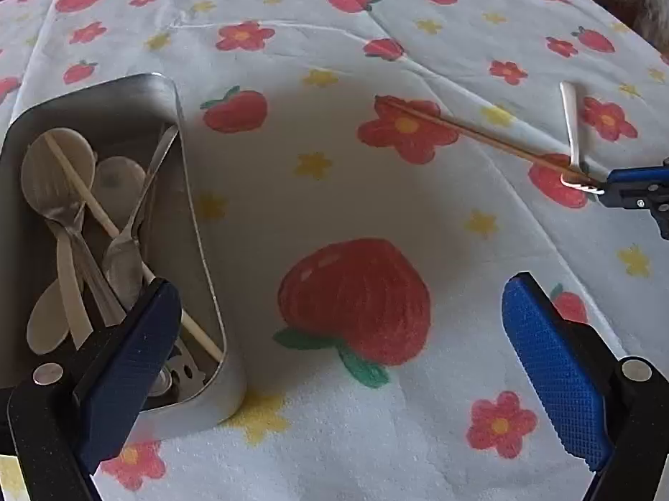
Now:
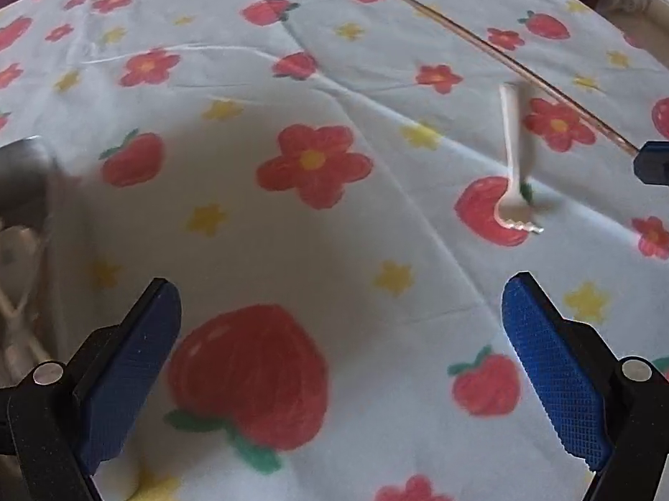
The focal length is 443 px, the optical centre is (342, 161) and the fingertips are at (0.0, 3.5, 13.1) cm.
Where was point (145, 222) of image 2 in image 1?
[252, 164]
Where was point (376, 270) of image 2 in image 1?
[467, 217]
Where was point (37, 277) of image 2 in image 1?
[145, 203]
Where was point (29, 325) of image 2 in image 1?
[136, 247]
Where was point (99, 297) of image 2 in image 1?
[206, 226]
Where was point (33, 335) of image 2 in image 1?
[140, 257]
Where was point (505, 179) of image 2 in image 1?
[567, 156]
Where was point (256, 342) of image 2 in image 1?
[364, 270]
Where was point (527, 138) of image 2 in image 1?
[583, 127]
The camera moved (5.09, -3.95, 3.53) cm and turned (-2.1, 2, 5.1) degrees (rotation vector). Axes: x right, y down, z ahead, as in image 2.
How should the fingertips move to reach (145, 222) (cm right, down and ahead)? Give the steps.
Same point in image 1: (252, 164)
Lens distortion: too large to triangulate
Estimated depth ≈ 24.7 cm
Right of the camera ≈ -11.9 cm
Down from the camera ≈ 3.7 cm
From the fingertips = (right, down, depth) - fingertips = (-11.9, 3.7, 24.7) - (0.0, 3.5, 13.1) = (-11.9, 0.2, 11.6) cm
If I closed now, would that point be between the fingertips? no
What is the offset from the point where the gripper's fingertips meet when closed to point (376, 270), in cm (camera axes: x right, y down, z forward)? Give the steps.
Same point in image 1: (467, 217)
Lens distortion: small
Without the rotation = (467, 217) rotated by (2.1, -2, -5.1) degrees = (454, 190)
Disparity in y = 190 - 270 = -80 px
Pixels from centre = 190 - 161 = 29 px
Depth = (focal length * move down - pixels from centre * move ahead) / disparity = (443 * (-3.95) - 29 * 3.53) / (-80) = (-1749.85 - 102.37) / (-80) = -1852.22 / (-80) = 23.2 cm
Right of the camera = (x - centre x) * depth / focal length = (376 - 342) * 23.2 / 443 = 1.8 cm
Down from the camera = (y - centre y) * depth / focal length = (270 - 161) * 23.2 / 443 = 5.7 cm
From the fingertips = (right, down, depth) - fingertips = (1.8, 5.7, 23.2) - (0.0, 3.5, 13.1) = (1.8, 2.2, 10.1) cm
If I closed now, would that point be between the fingertips? no
